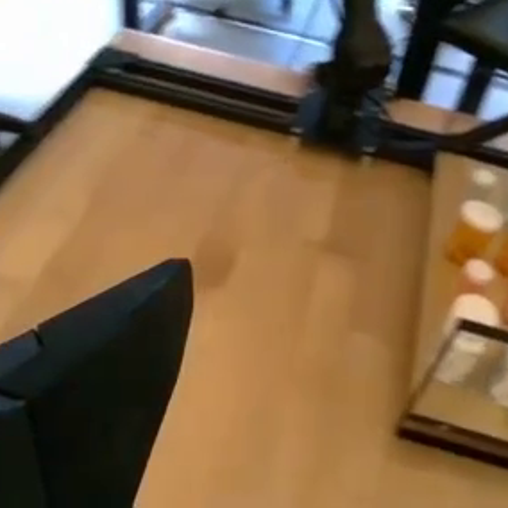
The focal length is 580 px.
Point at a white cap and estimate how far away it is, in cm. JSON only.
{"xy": [482, 213], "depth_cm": 63.4}
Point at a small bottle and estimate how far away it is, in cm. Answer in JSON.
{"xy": [460, 365], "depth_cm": 51.6}
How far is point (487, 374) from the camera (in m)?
0.55
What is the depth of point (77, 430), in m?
0.07
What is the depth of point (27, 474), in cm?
6.0
